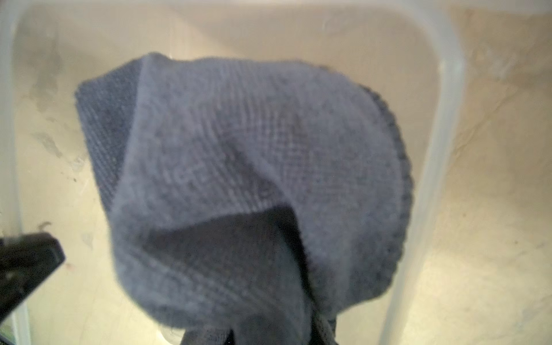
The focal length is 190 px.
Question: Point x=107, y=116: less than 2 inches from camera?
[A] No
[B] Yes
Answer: [A]

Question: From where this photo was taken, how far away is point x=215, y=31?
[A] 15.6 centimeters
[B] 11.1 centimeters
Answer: [A]

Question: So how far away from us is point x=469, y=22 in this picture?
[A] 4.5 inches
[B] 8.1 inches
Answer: [A]

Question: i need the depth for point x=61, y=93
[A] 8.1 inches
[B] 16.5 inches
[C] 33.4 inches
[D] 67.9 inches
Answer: [A]

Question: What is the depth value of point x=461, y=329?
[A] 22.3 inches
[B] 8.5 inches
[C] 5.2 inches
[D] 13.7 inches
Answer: [C]

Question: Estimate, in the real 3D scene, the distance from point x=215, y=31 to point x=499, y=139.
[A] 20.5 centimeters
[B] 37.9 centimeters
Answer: [A]

